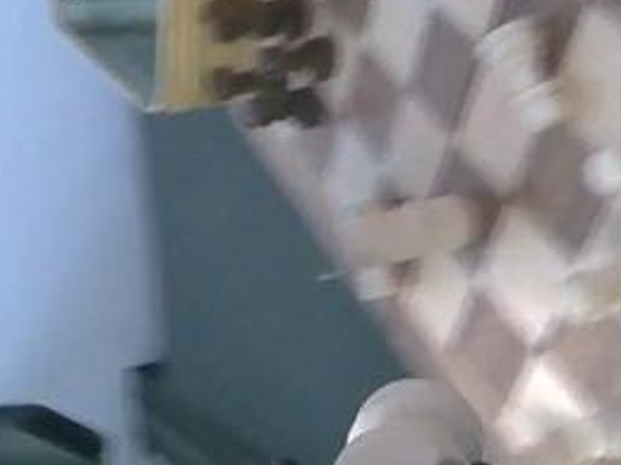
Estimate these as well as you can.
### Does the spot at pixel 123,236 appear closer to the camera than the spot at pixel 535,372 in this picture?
No

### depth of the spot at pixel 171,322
62.1 cm

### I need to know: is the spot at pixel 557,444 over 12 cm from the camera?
Yes

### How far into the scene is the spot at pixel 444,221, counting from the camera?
27.3 cm

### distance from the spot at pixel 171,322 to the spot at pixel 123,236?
11.6 cm

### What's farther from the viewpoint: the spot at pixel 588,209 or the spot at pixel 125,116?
The spot at pixel 125,116

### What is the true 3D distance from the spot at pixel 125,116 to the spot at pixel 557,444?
51.2 cm

